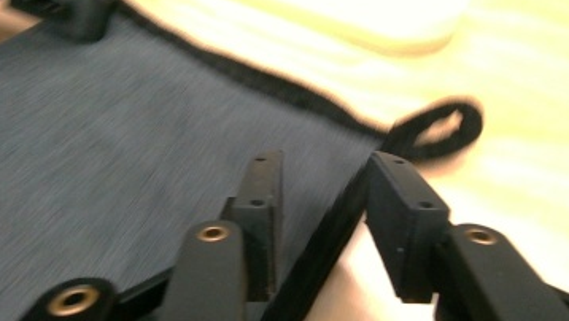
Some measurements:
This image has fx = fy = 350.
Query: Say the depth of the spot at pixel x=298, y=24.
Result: 8.2 inches
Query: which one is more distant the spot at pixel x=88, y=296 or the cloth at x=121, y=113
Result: the cloth at x=121, y=113
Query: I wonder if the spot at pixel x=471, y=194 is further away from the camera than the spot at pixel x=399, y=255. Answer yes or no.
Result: yes
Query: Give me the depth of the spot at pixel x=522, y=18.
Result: 8.5 inches
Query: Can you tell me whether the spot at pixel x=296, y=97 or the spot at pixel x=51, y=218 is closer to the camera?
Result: the spot at pixel x=51, y=218
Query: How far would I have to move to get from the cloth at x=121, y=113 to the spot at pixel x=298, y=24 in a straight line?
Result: 4.5 inches
